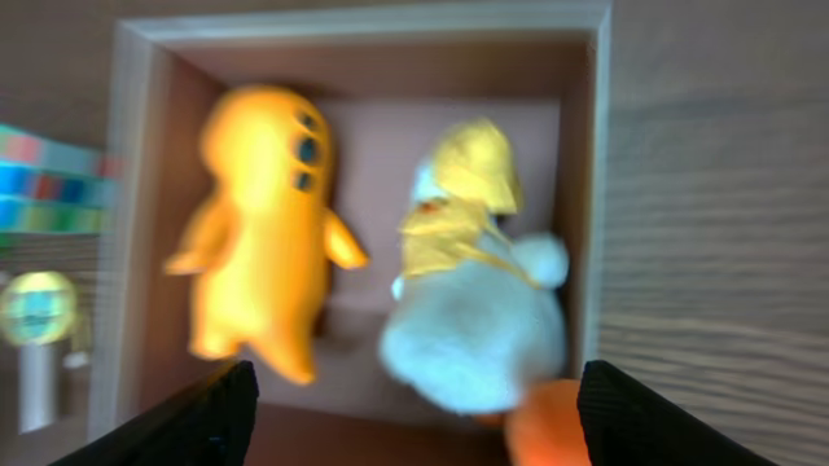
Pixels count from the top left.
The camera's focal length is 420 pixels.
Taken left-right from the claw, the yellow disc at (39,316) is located 253 millimetres to the left.
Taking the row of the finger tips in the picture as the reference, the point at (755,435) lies below it.
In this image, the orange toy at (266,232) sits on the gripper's left.
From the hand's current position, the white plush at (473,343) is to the right.
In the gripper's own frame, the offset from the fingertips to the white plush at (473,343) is 24 millimetres to the right, 36 millimetres down and 58 millimetres forward.
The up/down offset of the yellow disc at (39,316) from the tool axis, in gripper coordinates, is 99 millimetres down.
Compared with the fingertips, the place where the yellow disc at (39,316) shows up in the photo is higher.
